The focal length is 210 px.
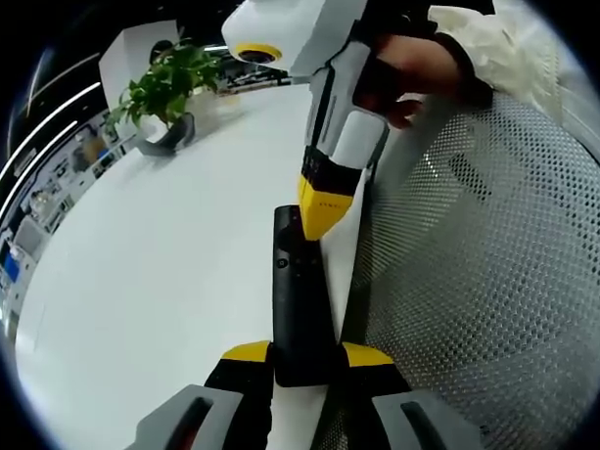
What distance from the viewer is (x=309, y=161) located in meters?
0.12

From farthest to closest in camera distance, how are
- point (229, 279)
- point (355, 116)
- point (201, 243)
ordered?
point (201, 243), point (229, 279), point (355, 116)

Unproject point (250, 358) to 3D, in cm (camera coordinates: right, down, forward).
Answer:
(-2.4, 6.1, 7.9)

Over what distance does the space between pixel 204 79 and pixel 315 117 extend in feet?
1.88

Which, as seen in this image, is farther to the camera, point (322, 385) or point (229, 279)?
point (229, 279)

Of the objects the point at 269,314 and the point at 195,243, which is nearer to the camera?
the point at 269,314

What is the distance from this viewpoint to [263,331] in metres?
0.13

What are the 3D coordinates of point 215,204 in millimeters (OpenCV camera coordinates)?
(-103, -25, 238)

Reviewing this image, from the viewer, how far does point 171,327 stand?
0.430ft

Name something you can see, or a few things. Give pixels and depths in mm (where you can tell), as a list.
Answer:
- long black remote control (300, 296): 126 mm
- white table (161, 272): 173 mm
- potted green plant (165, 86)

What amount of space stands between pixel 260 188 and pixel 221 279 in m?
0.13

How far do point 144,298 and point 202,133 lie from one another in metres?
0.50

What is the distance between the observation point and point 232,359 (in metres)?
0.08

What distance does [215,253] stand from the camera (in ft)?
0.60

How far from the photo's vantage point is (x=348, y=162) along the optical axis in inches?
3.84

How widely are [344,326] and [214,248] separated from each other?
13.5cm

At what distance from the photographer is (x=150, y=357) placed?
0.11 metres

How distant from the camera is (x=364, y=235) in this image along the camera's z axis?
18.7 centimetres
